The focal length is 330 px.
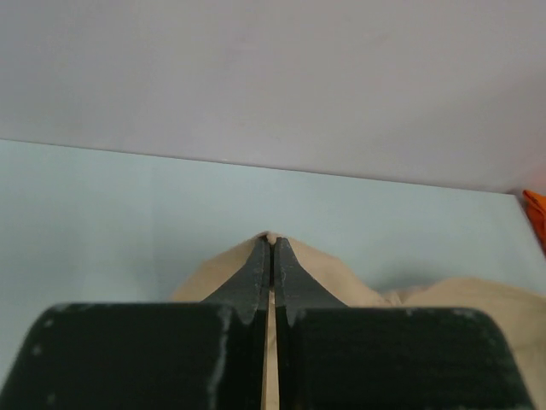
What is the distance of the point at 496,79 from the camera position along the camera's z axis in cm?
29.9

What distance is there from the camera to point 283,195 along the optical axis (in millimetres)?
363

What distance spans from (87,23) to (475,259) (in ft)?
1.676

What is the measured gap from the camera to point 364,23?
21.8cm

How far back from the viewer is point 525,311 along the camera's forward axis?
440mm

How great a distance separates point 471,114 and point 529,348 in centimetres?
31.1

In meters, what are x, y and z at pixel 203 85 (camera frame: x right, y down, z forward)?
(-0.052, -0.086, 0.241)

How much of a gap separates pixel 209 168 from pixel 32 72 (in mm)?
160

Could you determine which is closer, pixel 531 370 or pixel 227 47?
pixel 227 47

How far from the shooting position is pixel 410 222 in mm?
439

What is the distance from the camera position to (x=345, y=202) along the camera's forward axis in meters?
0.401

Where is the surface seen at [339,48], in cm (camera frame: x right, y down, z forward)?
(4.5, -11.0, 23.3)

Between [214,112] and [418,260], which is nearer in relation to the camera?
[214,112]

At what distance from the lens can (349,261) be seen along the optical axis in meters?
0.360

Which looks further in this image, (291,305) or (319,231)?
(319,231)

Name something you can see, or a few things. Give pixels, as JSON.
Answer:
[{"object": "cloth", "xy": [358, 286]}]

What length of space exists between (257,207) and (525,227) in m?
0.512

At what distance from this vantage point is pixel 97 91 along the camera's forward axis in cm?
22.8
